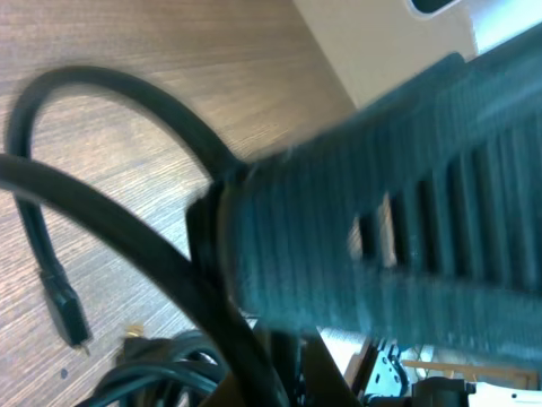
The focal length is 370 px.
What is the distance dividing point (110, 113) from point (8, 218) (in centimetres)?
14.8

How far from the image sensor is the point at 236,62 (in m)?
0.579

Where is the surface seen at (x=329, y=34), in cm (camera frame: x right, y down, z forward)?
(12.8, -36.9, 79.3)

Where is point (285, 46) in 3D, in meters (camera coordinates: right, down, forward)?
(0.028, -0.303, 0.707)

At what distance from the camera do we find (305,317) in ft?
0.156

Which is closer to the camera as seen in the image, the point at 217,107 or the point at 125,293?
the point at 125,293

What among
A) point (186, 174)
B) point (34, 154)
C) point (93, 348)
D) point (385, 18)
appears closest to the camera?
point (93, 348)

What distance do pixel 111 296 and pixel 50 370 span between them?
0.070 metres

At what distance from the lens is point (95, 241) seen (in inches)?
13.28

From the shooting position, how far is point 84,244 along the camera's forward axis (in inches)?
12.98

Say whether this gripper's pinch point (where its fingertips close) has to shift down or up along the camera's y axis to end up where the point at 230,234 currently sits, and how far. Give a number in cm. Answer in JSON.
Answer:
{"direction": "up", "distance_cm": 3.0}

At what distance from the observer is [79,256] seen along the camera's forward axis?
32.3 centimetres

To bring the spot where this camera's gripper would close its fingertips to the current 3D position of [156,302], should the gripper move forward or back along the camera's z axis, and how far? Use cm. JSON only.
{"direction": "forward", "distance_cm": 26.0}

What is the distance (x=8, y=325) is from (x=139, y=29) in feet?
1.181

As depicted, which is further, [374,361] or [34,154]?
[374,361]

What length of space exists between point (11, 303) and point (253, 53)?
0.501 m

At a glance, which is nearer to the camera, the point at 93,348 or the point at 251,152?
the point at 93,348

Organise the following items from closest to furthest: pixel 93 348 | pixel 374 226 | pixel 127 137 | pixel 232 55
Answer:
1. pixel 374 226
2. pixel 93 348
3. pixel 127 137
4. pixel 232 55

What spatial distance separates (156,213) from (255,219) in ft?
1.187

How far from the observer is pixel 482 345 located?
0.160ft

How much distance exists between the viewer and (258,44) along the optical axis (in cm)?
64.2

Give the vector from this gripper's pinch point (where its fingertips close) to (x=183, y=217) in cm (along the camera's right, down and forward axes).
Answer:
(-10.0, -1.8, 31.6)

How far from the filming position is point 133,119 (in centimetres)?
41.1

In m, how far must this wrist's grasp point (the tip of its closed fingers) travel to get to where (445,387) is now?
0.388

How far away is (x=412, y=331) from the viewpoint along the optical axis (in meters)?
0.048

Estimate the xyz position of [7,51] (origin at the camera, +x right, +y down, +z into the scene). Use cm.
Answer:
(-24.1, -13.9, 34.4)
